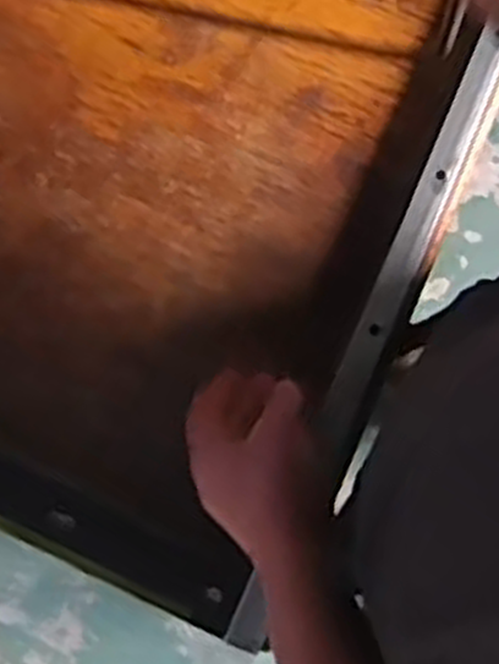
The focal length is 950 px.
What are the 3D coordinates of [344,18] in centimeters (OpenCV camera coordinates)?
(7.8, -25.9, 75.7)

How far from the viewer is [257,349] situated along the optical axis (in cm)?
75.7

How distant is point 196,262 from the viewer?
0.758 m

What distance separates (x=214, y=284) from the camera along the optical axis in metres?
0.756

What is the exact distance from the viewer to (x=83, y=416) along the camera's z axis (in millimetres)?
763

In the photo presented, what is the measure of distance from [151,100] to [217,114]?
2.22 inches

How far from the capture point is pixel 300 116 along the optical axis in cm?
76.0

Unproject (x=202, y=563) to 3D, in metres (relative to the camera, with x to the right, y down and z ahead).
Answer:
(-0.033, 0.162, 0.738)

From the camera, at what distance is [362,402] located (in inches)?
27.52

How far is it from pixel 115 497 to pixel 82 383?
0.088 m

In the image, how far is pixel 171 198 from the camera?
765 mm

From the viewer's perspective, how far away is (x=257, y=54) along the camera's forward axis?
0.769 meters

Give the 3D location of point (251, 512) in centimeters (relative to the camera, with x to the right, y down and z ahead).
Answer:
(0.2, 10.4, 60.0)

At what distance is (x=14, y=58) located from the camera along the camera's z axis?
77.8 centimetres
